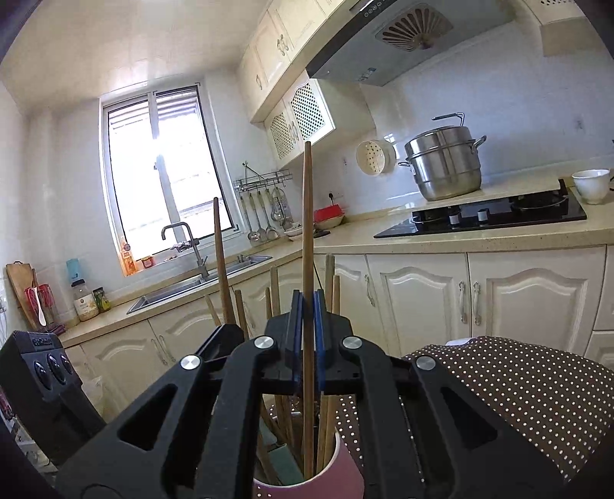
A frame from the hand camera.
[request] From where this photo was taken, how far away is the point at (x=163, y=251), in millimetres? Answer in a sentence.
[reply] The camera is separated from the point at (x=163, y=251) by 1223 millimetres.
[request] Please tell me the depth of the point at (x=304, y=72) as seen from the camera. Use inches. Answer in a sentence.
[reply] From where the picture was taken, the point at (x=304, y=72) is about 38.7 inches away.
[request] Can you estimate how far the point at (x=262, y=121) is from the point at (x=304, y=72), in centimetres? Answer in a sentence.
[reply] In the real scene, the point at (x=304, y=72) and the point at (x=262, y=121) are separated by 64.4 centimetres, point to point.
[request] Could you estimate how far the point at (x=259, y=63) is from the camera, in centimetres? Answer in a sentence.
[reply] From the lens, the point at (x=259, y=63) is about 117.7 centimetres away.
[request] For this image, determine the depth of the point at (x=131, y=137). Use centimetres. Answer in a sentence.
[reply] The point at (x=131, y=137) has a depth from the camera of 115.3 centimetres.
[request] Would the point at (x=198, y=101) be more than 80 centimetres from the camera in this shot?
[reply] Yes.
